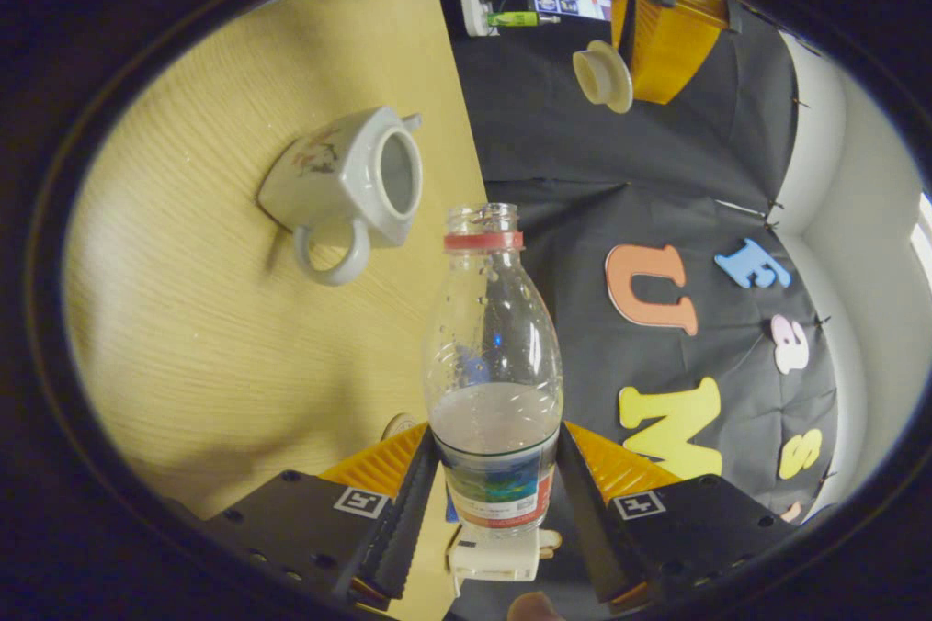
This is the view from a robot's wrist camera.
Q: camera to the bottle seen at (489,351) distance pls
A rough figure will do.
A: 10 cm
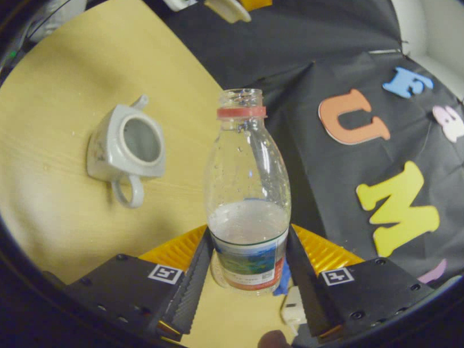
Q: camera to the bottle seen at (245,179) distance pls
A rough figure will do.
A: 10 cm
